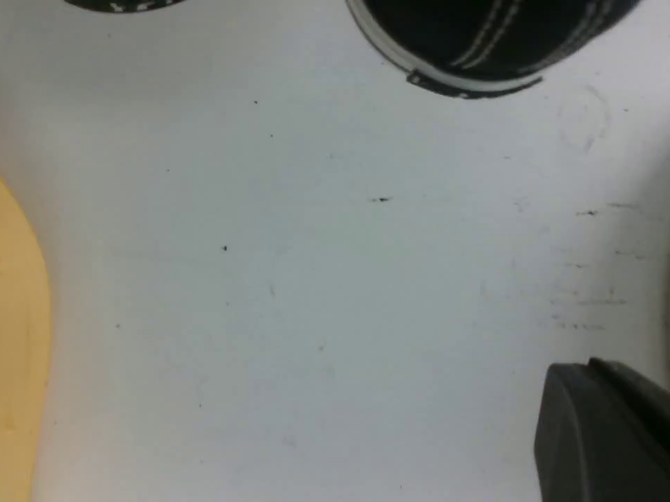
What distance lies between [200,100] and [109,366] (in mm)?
105

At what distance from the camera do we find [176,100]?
0.234 metres

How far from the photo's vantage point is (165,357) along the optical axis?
239mm

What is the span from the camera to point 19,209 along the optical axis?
22.2cm

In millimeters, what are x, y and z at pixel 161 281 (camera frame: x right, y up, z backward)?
(-65, -11, -237)

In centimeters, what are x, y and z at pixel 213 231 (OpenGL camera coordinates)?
(-4.5, 0.7, -23.7)

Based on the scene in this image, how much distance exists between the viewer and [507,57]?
235mm

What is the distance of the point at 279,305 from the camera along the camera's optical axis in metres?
0.239

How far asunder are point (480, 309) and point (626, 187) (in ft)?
0.236

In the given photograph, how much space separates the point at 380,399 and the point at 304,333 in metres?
0.039

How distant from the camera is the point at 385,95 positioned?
0.773ft

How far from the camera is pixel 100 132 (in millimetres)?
234

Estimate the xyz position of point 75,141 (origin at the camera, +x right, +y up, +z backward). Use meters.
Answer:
(-0.095, 0.040, -0.234)

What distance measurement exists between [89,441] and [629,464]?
208mm

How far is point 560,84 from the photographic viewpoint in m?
0.237

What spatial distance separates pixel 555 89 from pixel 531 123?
15mm

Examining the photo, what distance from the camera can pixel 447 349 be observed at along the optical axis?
0.241 meters

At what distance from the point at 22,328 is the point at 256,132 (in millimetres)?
106
